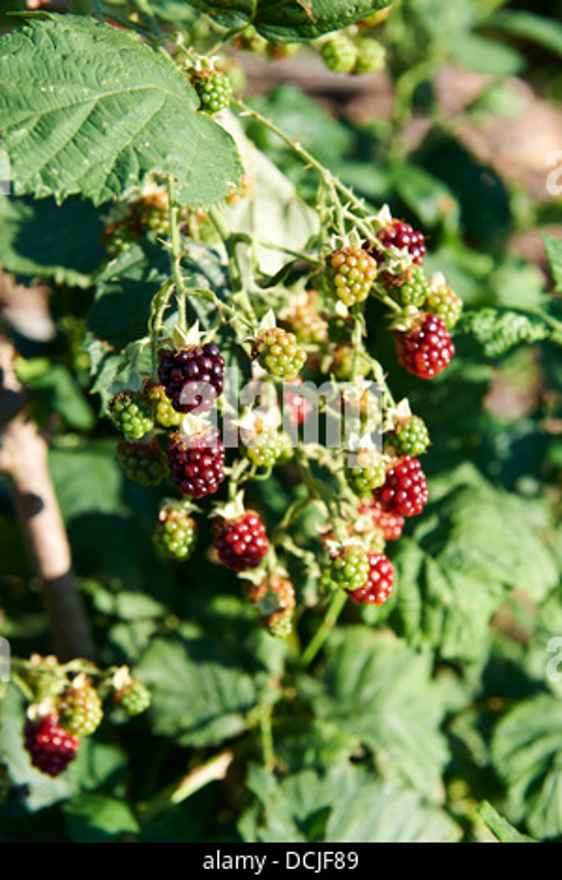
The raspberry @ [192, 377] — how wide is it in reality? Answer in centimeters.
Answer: 1.7 centimeters
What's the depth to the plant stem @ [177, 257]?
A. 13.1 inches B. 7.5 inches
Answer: A
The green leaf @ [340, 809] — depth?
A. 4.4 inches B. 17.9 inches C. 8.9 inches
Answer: B
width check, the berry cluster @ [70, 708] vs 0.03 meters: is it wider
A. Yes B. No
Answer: A
